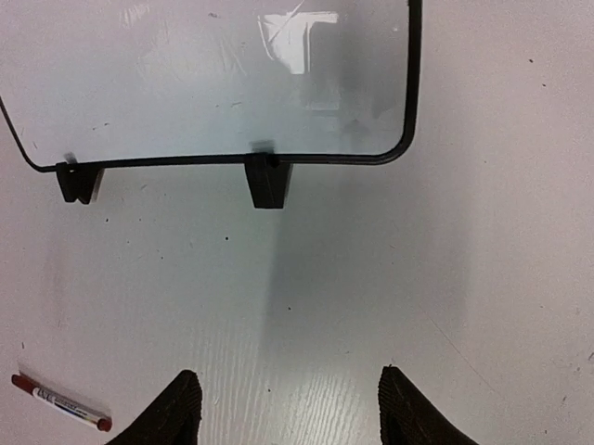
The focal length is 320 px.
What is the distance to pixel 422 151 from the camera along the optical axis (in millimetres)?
182

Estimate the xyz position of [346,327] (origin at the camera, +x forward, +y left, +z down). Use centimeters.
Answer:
(17.5, -3.2, 6.0)

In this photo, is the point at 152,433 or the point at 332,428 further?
the point at 332,428

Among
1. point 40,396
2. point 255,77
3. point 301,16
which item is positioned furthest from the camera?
point 40,396

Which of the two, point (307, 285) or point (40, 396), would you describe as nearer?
point (307, 285)

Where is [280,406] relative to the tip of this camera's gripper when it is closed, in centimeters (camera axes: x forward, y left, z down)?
(8.0, 0.8, 6.1)

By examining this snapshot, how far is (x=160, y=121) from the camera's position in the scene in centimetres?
17.3

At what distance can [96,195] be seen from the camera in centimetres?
23.0

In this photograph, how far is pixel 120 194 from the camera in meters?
0.224

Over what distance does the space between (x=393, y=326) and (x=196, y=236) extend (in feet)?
0.443

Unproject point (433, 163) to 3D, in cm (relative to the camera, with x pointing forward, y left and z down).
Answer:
(17.9, -8.7, -3.6)

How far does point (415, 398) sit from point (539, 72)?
244 mm

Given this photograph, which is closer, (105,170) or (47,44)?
(47,44)

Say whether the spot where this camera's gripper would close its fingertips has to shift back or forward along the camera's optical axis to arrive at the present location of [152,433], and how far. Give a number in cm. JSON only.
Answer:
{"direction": "back", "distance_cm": 3.4}

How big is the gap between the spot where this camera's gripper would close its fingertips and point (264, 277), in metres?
0.099

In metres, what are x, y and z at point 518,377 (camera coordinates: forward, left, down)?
(0.146, -0.140, 0.095)

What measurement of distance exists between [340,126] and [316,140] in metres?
0.015

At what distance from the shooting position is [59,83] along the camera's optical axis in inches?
6.31

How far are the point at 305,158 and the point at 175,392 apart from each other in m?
0.135

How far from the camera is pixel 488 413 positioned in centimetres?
14.6

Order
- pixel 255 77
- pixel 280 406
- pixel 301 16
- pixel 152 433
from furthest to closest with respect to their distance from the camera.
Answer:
pixel 280 406, pixel 255 77, pixel 301 16, pixel 152 433

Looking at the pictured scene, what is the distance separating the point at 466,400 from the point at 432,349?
0.139 ft

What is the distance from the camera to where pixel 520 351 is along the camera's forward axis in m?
0.149

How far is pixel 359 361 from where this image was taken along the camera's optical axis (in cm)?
17.0

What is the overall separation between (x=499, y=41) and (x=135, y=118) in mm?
266

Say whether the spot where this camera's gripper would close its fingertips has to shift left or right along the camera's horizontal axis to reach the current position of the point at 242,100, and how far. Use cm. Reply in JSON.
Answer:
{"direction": "left", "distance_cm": 2.7}

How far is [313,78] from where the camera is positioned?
0.143 meters
